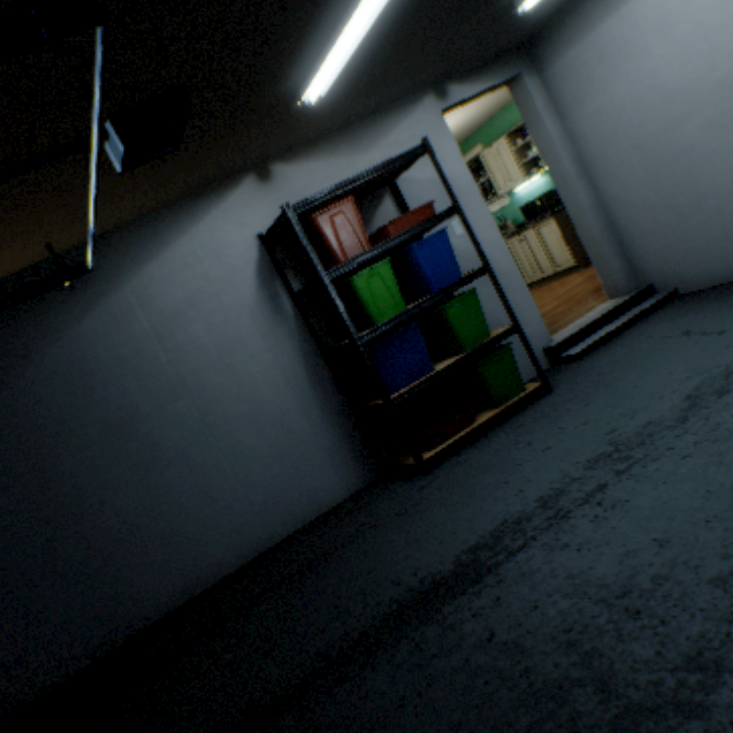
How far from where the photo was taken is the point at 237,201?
186 inches

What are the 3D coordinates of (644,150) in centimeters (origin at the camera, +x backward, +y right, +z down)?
(-558, 211, -165)

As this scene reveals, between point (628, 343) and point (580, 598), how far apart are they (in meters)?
3.33

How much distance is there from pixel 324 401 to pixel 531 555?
95.0 inches

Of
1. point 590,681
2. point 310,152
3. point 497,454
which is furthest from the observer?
point 310,152

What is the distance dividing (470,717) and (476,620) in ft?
1.68

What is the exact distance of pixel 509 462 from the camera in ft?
12.7

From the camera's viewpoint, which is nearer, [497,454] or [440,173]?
[497,454]

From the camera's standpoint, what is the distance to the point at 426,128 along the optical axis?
18.0 feet

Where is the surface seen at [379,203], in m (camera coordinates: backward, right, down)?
(-5.22, 0.06, -1.24)

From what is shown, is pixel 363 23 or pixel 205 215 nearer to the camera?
pixel 363 23

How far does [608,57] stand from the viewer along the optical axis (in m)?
5.47

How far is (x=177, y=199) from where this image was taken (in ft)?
14.9

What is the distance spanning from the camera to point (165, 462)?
14.0 ft

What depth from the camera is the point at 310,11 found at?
3.06 m

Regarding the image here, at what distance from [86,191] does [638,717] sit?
340 centimetres

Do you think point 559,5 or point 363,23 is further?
point 559,5

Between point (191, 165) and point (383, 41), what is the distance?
1328 mm

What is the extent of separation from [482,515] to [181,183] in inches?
111

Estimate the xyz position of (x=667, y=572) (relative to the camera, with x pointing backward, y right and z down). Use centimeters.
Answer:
(-216, 94, 66)

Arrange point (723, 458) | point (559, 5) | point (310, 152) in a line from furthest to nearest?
point (559, 5) → point (310, 152) → point (723, 458)

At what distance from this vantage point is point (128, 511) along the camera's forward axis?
4.11 meters

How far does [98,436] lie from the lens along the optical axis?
4.09 meters
